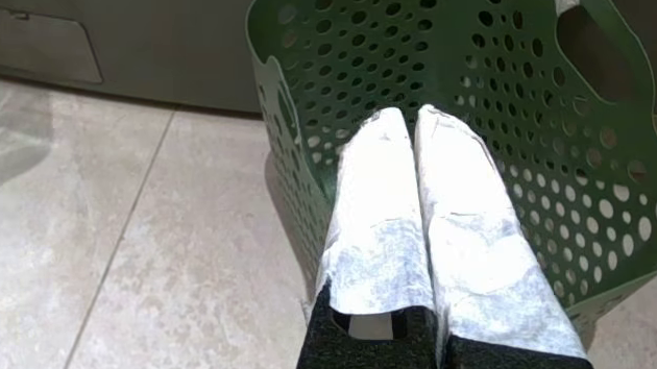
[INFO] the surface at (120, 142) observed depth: 36 inches
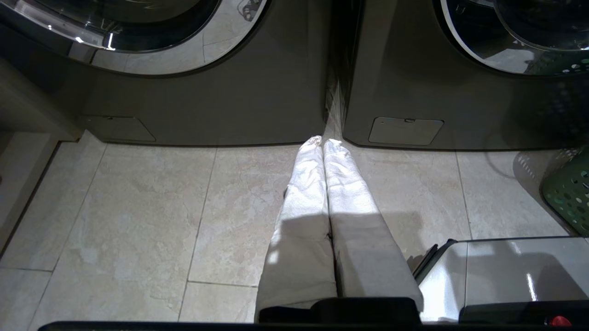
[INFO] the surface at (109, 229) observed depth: 31 inches
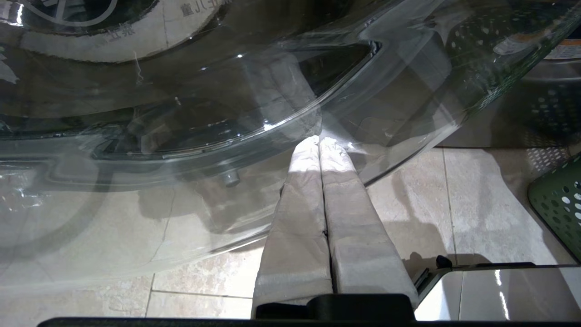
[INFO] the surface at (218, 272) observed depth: 26 inches
